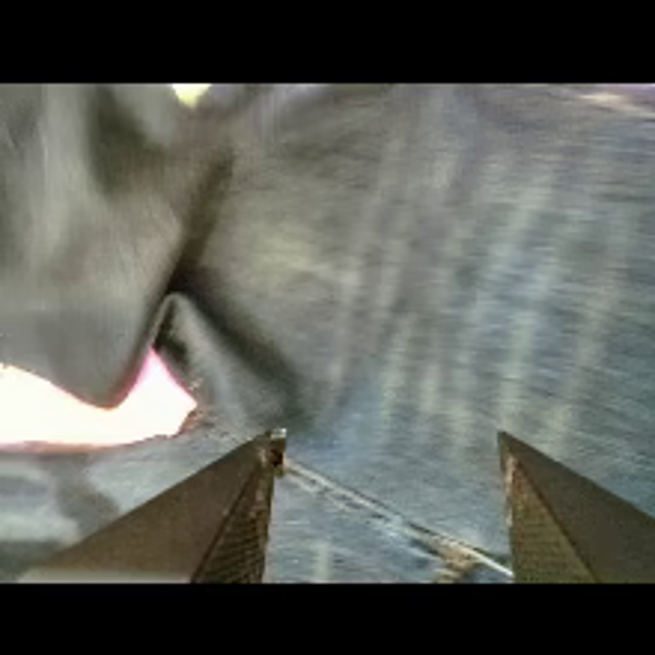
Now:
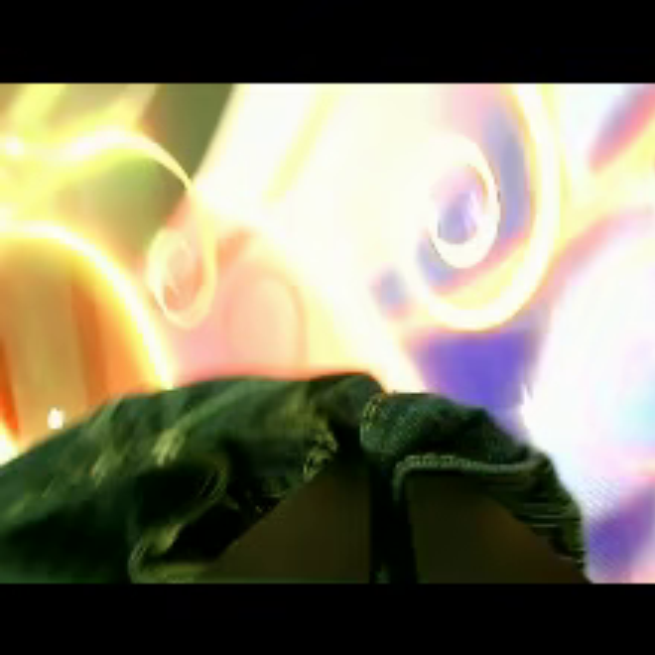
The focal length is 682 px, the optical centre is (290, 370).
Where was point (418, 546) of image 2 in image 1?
on the gripper
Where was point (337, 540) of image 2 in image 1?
on the gripper
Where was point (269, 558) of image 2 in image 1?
on the gripper
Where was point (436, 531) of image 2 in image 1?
on the gripper
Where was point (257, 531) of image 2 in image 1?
on the gripper
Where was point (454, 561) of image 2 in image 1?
on the gripper
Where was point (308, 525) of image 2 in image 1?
on the gripper
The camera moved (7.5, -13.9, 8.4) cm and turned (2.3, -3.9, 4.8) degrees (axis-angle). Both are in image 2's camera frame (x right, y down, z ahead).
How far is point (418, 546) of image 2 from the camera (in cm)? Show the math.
Same point in image 1: it moves with the camera, so can't triangulate
Depth ≈ 11.1 cm
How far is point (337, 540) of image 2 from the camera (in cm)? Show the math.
Same point in image 1: it moves with the camera, so can't triangulate
Depth ≈ 10.9 cm
